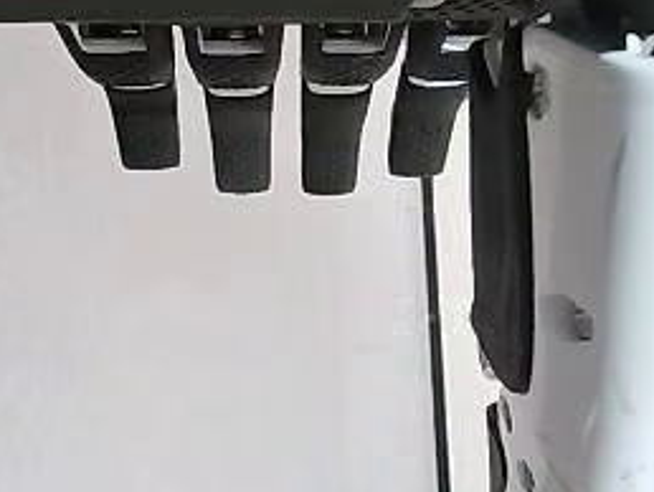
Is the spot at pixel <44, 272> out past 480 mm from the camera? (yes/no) yes
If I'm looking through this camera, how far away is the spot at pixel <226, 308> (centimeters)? 101
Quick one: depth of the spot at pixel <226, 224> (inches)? 40
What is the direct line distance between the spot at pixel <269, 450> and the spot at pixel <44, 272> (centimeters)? 44
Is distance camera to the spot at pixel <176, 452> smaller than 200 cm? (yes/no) yes
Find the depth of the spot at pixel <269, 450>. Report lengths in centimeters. 108
